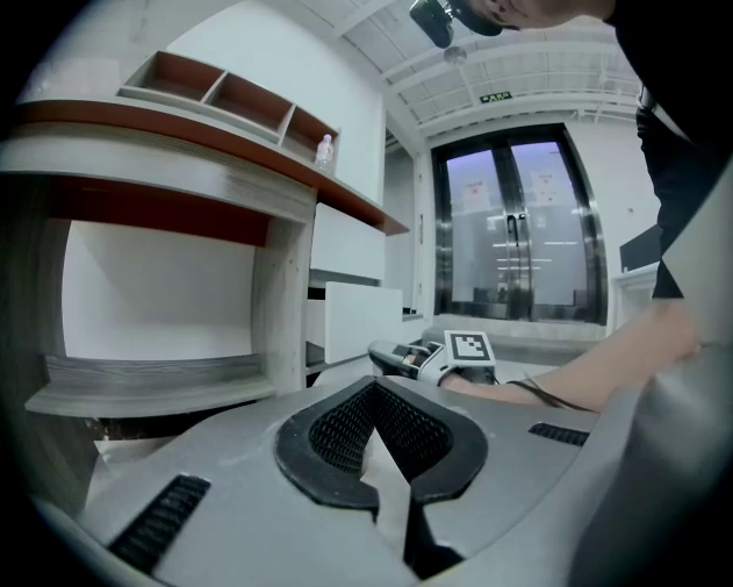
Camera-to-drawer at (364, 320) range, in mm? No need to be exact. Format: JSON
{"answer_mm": 307}
